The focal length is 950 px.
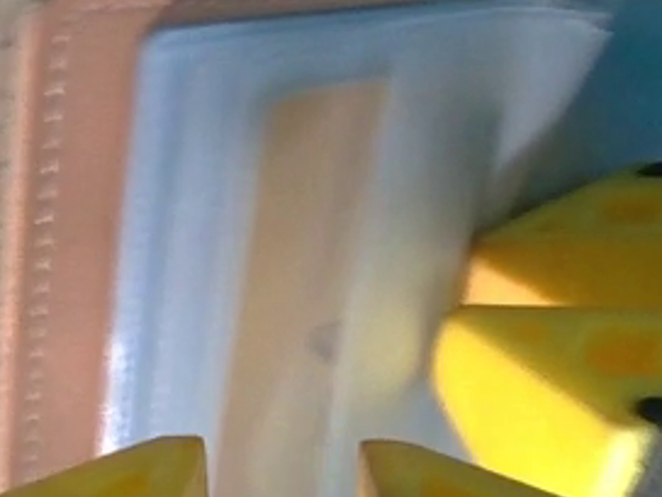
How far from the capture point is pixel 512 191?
0.167m

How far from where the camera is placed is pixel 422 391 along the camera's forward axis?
173 millimetres

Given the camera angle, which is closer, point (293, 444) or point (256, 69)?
point (256, 69)

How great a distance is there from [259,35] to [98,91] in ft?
0.072

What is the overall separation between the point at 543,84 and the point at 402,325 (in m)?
0.047

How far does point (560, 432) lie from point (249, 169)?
53 millimetres

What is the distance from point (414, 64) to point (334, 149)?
17 millimetres

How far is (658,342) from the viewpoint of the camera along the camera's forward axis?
0.133 meters

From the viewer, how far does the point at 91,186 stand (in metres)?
0.111

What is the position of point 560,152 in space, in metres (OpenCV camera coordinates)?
(0.041, -0.018, 0.173)

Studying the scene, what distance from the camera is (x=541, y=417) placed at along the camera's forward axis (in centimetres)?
13.3

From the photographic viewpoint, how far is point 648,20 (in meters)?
0.175

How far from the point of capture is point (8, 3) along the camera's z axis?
94 mm

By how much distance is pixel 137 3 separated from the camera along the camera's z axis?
0.104 m

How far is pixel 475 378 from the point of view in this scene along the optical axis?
0.476 feet

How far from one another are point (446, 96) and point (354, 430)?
6.0 centimetres

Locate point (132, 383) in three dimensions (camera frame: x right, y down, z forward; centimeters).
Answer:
(-2.7, 1.8, 12.9)

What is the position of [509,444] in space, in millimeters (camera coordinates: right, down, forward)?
(25, 28, 141)

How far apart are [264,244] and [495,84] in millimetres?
47
